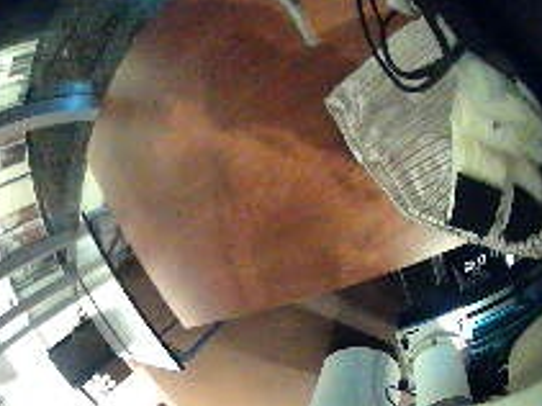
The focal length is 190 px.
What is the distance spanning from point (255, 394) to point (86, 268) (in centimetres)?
214.2

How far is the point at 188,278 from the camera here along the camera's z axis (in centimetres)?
35.1

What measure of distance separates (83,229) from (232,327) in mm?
1320

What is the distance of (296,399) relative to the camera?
1.193 m

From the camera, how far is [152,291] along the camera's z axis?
74.62 inches

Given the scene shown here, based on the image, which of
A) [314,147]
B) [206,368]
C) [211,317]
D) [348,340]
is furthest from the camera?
[206,368]

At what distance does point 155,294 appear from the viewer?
1880 mm

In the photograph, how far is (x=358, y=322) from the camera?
916 millimetres

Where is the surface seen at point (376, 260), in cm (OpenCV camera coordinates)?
(12.9, 6.1, 21.4)

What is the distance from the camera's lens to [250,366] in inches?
53.22

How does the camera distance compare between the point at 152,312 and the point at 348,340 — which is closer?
the point at 348,340

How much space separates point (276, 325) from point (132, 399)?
22.374 ft

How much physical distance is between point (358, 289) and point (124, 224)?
1048 mm

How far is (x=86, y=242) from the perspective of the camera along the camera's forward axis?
24.65 inches

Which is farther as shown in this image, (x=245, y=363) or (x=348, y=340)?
(x=245, y=363)

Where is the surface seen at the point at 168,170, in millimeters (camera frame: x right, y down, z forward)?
(-175, -66, 323)

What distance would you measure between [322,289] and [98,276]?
986 millimetres

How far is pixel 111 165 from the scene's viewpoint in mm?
400

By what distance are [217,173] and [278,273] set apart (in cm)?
17.2

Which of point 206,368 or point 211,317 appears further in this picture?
point 206,368

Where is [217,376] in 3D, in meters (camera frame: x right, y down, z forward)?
(-0.637, 2.087, 1.636)

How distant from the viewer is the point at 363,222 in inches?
8.55

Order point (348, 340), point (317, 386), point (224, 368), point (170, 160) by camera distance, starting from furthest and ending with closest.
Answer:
1. point (224, 368)
2. point (348, 340)
3. point (317, 386)
4. point (170, 160)
